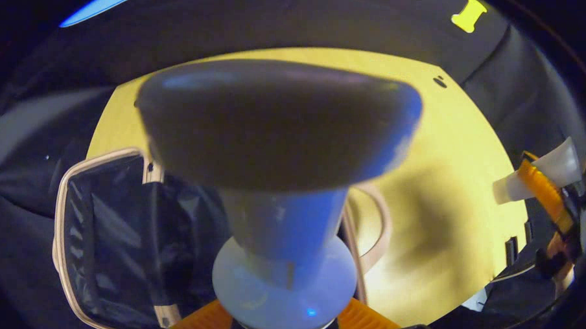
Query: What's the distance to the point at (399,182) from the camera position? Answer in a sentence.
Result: The z-distance from the camera to the point at (399,182) is 36.3 cm.
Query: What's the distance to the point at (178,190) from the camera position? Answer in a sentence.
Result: The z-distance from the camera to the point at (178,190) is 26.8 cm.
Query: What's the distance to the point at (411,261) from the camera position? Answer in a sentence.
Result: The z-distance from the camera to the point at (411,261) is 29.0 cm.
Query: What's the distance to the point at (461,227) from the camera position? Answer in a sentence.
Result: The z-distance from the camera to the point at (461,227) is 32.5 cm.
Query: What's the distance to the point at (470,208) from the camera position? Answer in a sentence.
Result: The z-distance from the camera to the point at (470,208) is 34.8 cm.
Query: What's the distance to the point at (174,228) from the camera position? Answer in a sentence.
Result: The z-distance from the camera to the point at (174,228) is 23.4 cm.
